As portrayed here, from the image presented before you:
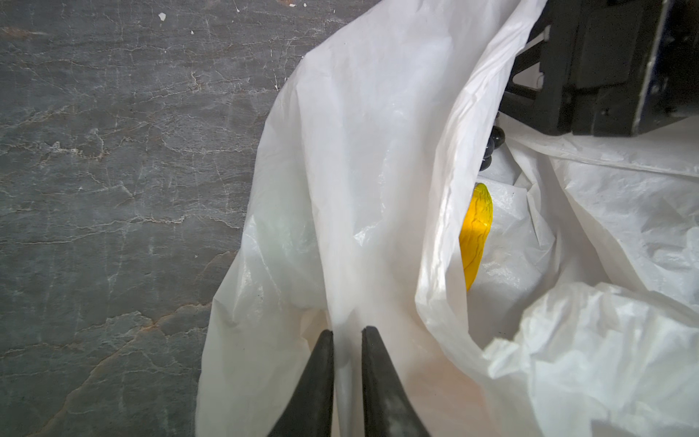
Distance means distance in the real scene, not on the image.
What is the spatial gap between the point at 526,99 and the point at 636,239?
98 mm

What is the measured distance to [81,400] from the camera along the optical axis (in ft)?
0.459

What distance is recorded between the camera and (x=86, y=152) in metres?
0.187

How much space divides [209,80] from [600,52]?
10.54 inches

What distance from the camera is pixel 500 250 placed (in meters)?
0.208

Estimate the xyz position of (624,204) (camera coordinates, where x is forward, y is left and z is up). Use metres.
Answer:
(0.147, -0.166, 0.002)

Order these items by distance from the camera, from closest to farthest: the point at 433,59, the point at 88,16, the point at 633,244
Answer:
the point at 433,59 → the point at 633,244 → the point at 88,16

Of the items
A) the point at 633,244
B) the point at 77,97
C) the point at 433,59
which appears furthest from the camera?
the point at 77,97

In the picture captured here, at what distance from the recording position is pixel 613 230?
14.7 centimetres

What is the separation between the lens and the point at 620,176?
14.6 cm

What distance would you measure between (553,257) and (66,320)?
34.7 cm

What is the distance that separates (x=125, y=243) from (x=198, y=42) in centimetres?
18.6

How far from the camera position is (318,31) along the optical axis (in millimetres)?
266

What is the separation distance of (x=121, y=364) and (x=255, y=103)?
201mm

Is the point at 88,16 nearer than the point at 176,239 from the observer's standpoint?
No

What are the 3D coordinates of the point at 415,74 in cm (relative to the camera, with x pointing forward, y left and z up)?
(10.8, -3.0, 5.6)

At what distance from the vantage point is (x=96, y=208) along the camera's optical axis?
0.573 feet

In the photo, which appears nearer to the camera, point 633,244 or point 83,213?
point 633,244

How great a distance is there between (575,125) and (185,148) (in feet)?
0.836

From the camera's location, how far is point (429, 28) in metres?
0.110

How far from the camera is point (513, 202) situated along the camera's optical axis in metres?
0.214

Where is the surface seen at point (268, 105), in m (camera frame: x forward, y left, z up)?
(0.225, 0.074, 0.089)

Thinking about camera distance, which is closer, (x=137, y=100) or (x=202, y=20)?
(x=137, y=100)
